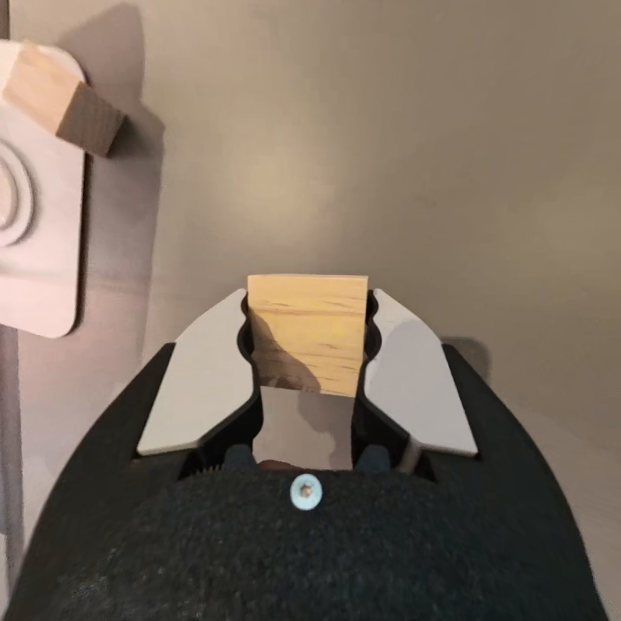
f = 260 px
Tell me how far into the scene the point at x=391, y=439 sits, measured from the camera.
The point at x=391, y=439 has a depth from the camera of 65 mm.
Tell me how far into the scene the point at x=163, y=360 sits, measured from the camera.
The point at x=163, y=360 has a depth from the camera of 83 mm.
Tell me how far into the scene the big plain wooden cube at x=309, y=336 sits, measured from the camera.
The big plain wooden cube at x=309, y=336 has a depth from the camera of 111 mm.
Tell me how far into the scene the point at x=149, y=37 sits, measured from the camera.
The point at x=149, y=37 has a depth from the camera of 185 mm.
